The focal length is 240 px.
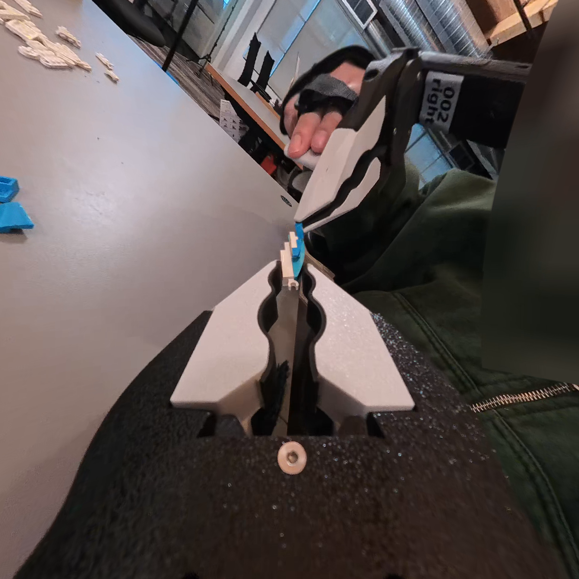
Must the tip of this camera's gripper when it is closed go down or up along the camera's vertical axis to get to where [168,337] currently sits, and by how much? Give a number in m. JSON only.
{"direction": "down", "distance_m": 0.044}

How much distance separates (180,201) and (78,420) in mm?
208

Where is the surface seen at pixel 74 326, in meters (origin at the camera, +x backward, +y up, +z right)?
(-0.117, -0.018, -0.103)

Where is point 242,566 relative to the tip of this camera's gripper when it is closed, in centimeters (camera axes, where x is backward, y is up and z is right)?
(11.5, -5.8, -0.8)

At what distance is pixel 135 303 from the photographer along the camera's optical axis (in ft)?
0.48

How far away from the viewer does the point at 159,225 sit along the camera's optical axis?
204mm

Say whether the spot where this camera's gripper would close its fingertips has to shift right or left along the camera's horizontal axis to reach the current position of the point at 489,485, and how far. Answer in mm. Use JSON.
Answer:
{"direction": "right", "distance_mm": 40}

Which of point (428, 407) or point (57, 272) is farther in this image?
point (57, 272)

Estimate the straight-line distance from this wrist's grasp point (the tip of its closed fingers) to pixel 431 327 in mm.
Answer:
166

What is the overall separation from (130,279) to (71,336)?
49mm

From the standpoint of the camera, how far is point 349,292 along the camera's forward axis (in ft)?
1.30

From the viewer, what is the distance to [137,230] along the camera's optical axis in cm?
18.4

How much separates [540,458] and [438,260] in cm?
20.1

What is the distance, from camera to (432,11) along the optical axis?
10.510 feet

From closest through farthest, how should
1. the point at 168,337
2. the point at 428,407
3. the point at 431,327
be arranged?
the point at 428,407, the point at 168,337, the point at 431,327

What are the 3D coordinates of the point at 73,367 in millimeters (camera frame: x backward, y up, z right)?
(-107, -34, -95)

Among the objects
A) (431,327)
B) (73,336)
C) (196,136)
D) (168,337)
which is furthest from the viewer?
(196,136)

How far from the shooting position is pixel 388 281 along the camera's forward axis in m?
0.34

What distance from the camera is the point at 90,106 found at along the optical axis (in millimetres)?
241

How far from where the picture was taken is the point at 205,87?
13.990 feet

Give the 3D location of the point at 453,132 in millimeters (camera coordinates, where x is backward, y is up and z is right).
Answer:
(-199, 128, 134)

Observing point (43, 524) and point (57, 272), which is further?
point (57, 272)

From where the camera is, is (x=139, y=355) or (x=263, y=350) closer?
(x=263, y=350)

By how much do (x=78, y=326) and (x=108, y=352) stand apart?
19 millimetres

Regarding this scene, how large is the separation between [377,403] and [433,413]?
0.01m

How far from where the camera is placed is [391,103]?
17.3 cm

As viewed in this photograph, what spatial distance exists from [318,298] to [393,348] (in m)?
0.04
